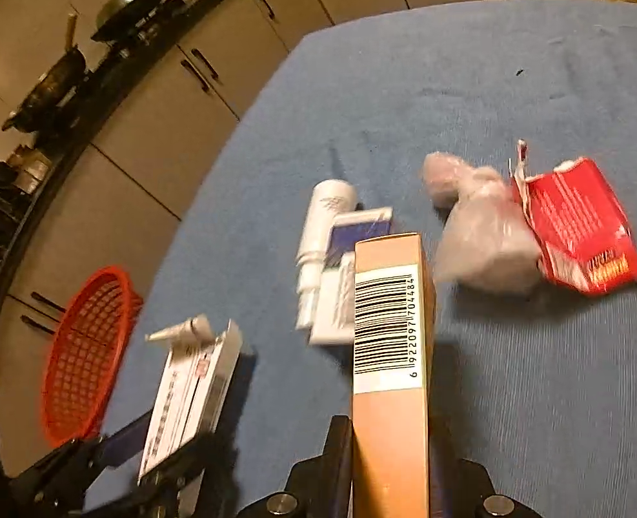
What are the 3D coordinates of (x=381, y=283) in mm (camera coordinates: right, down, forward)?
(21, 8, 132)

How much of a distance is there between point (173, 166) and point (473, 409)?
1.05 m

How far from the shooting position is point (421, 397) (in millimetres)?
106

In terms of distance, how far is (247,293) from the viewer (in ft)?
0.92

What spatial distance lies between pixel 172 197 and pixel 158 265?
0.622ft

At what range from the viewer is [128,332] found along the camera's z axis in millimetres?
329

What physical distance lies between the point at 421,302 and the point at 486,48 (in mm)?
320

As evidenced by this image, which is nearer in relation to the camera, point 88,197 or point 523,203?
point 523,203

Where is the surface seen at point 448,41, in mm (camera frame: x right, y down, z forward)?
(122, -231, 350)

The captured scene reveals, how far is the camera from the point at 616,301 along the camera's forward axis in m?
0.16

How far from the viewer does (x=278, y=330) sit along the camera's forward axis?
0.25m

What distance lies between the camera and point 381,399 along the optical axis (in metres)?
0.11

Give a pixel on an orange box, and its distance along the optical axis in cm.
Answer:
(390, 396), 11.0 cm

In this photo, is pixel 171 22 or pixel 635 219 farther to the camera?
pixel 171 22

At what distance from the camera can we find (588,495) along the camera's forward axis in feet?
0.39

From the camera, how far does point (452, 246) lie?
6.86 inches

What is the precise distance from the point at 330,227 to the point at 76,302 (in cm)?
38.9

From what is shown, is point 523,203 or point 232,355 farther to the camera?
point 232,355
